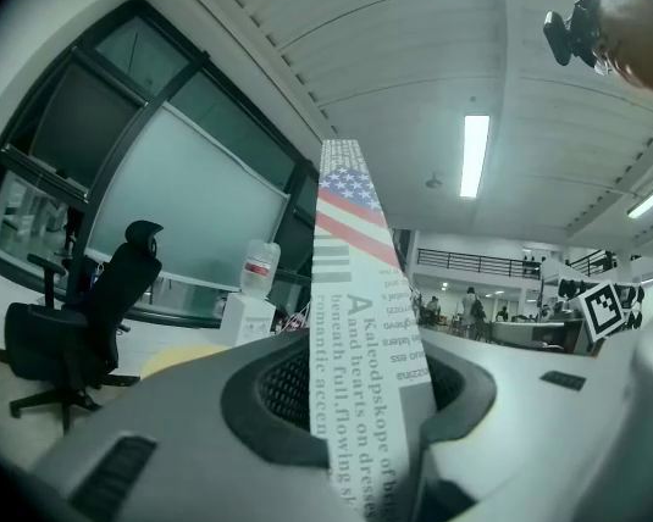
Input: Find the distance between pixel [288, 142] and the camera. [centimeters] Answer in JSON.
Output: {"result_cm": 190.3}
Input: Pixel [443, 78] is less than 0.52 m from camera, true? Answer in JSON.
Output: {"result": false}
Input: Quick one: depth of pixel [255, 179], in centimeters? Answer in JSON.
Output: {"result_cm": 176.5}
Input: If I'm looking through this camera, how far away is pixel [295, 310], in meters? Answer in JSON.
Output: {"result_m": 2.765}
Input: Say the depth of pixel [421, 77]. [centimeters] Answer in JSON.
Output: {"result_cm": 92.9}
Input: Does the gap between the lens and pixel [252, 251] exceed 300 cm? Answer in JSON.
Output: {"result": false}
